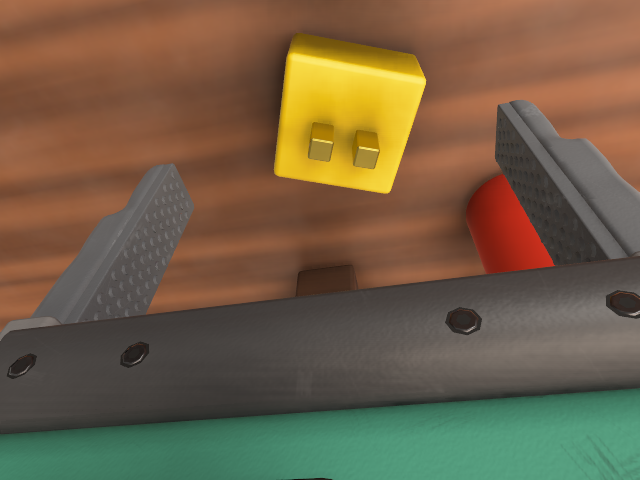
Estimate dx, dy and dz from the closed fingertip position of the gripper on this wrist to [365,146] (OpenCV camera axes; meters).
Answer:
(0.015, -0.011, 0.030)

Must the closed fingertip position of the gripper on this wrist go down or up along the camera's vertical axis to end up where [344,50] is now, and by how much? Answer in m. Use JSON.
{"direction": "up", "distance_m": 0.056}

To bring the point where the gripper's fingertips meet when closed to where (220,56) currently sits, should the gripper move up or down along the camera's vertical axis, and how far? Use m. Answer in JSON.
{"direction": "up", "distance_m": 0.062}

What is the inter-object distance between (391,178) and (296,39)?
0.253 ft

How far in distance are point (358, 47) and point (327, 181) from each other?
6.3 centimetres

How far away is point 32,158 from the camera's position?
24.9cm

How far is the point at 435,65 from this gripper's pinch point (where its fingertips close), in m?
0.096

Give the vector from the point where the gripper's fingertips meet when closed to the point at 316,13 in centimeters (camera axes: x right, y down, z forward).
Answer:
(-0.5, -7.5, 4.4)

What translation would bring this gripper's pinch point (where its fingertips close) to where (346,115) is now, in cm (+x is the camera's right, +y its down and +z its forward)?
(0.8, -2.7, 3.8)

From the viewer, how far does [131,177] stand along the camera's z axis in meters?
0.255

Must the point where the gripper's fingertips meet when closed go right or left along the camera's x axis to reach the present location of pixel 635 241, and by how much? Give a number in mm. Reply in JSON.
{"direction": "right", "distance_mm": 55}

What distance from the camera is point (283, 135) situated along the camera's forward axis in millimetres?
196

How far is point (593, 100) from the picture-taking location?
21.5cm

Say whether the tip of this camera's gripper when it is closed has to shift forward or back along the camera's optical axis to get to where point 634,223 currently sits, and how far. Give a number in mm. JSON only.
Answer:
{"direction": "back", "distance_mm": 67}

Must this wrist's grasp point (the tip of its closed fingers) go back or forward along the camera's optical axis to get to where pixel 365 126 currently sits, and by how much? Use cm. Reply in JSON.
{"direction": "forward", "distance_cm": 4.1}

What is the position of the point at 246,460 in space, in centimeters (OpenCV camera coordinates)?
(-0.9, 2.6, 5.0)

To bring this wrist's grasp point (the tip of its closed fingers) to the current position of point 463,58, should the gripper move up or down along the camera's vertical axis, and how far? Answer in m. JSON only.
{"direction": "up", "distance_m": 0.059}

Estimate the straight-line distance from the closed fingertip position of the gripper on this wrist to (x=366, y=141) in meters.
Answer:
0.040

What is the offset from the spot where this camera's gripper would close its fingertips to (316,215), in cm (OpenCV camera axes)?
(-0.6, 1.3, 11.8)

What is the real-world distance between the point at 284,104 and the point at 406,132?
2.21 inches
